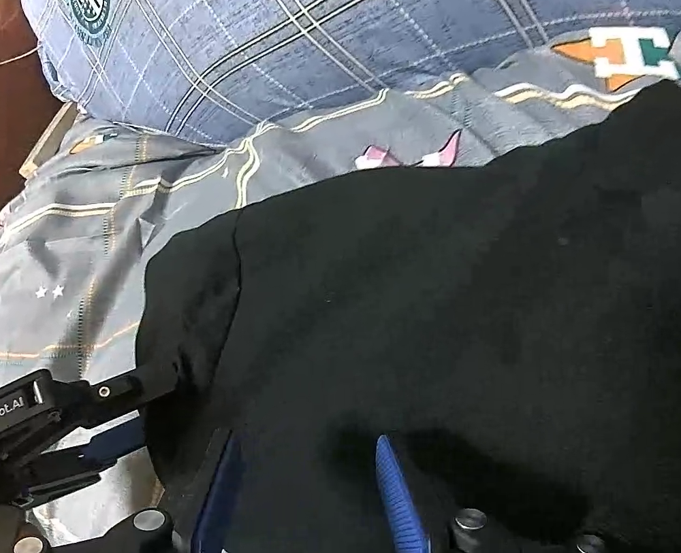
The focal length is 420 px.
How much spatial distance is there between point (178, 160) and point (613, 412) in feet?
1.733

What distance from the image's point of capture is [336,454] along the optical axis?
0.140 meters

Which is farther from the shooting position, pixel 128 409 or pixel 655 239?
pixel 128 409

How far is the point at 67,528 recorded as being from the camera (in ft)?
0.841

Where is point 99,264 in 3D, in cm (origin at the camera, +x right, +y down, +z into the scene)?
(-27.6, -2.0, 42.9)

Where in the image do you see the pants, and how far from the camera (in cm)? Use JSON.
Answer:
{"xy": [532, 340], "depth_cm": 12.6}

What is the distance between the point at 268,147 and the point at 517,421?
31.2cm

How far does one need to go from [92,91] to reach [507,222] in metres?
0.597

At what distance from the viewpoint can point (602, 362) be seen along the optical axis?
10.9cm

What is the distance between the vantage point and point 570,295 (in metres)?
0.125

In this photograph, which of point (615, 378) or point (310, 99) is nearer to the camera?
point (615, 378)

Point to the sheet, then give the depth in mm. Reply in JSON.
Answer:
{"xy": [130, 218], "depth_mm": 451}

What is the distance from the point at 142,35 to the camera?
38.5 cm

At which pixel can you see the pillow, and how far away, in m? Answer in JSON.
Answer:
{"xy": [361, 0], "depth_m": 0.276}

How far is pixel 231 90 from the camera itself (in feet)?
1.323

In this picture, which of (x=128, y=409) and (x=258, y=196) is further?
(x=258, y=196)

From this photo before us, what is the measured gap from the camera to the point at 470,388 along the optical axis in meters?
0.131

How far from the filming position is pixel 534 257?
0.138 meters

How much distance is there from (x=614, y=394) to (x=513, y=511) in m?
0.046

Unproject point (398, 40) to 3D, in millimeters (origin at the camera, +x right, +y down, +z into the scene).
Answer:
(49, -190, 296)
